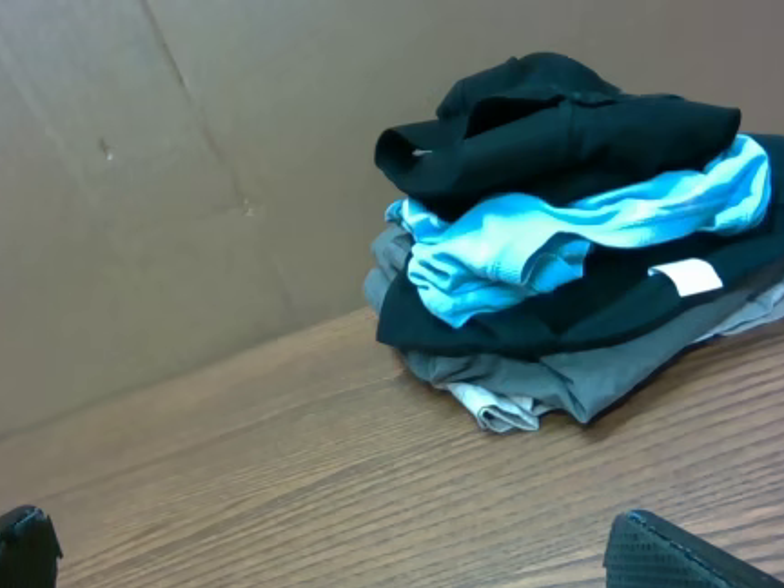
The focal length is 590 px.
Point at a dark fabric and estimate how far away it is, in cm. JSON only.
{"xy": [539, 133], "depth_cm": 36.0}
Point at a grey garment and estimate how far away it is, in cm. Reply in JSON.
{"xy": [510, 391], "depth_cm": 37.0}
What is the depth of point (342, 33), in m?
0.54
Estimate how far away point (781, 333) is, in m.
0.36
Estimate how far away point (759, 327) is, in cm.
37.1
